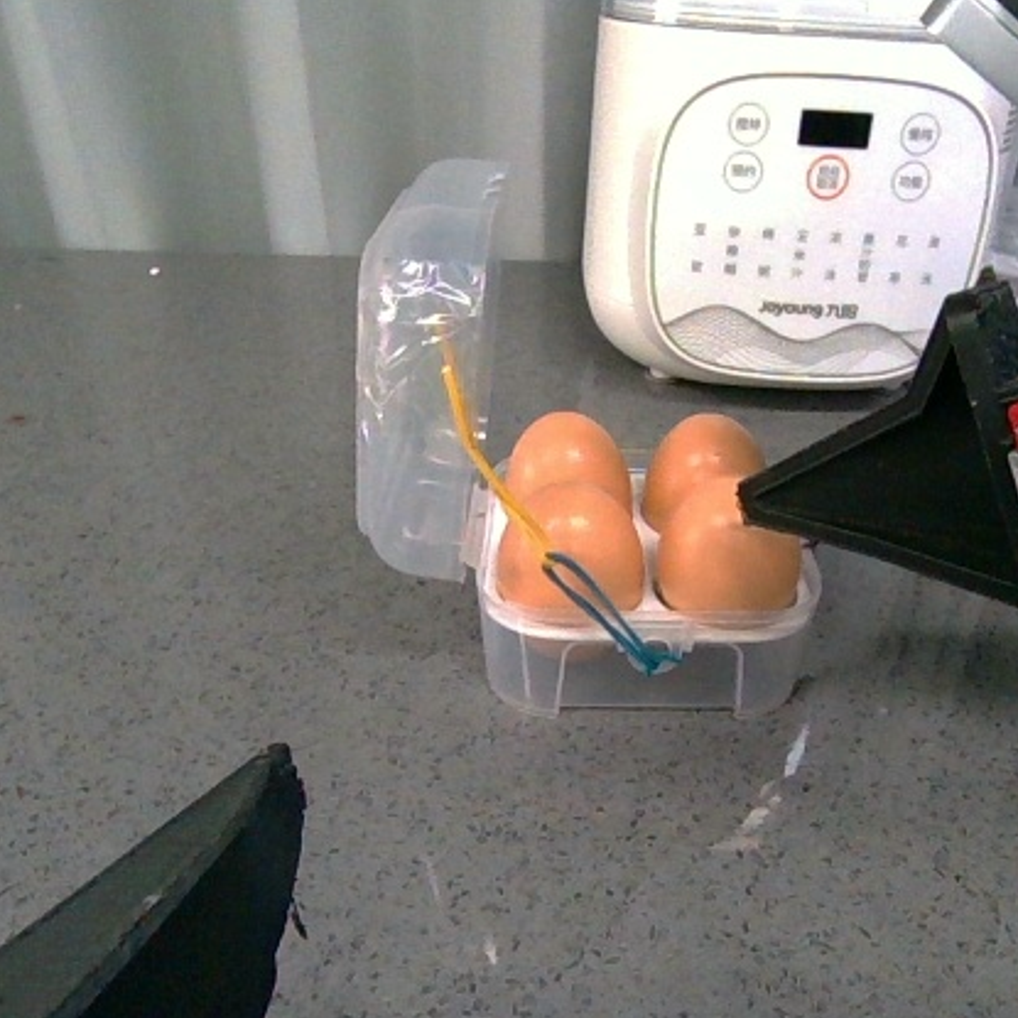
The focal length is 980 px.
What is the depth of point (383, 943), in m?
0.222
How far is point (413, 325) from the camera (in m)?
0.226
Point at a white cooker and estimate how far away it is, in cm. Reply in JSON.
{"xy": [810, 121], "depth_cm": 41.5}
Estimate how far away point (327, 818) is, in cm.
25.2
